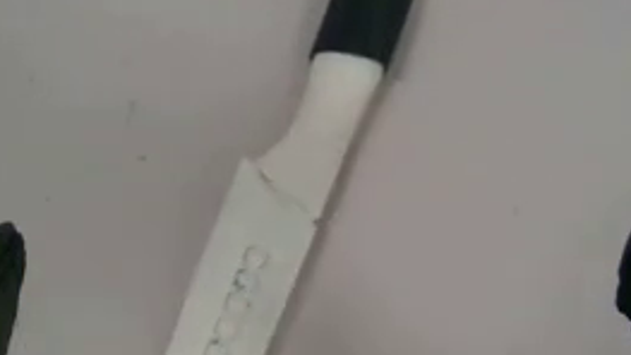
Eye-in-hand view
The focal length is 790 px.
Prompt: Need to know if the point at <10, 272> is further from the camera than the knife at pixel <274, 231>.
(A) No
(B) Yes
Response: (A) No

